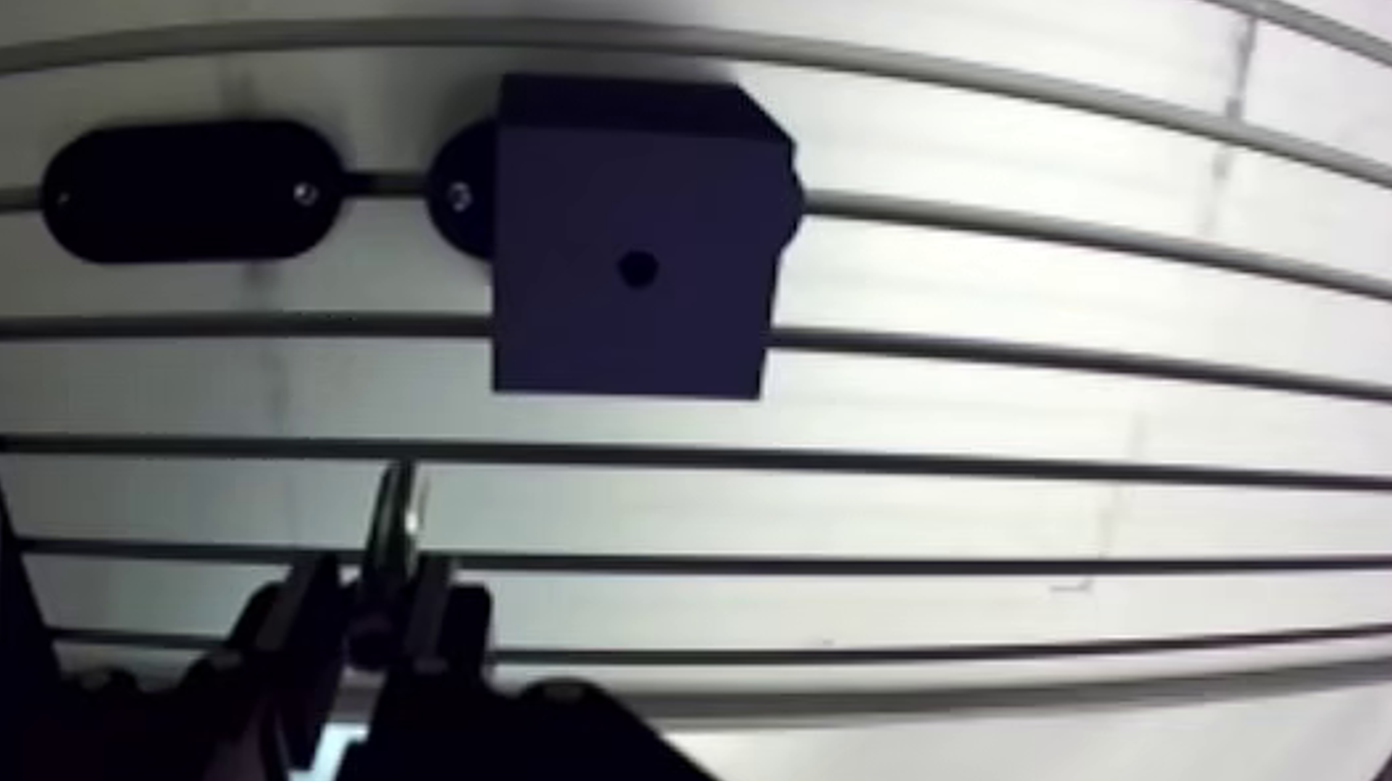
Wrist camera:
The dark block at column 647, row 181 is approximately 2.9 inches in width.
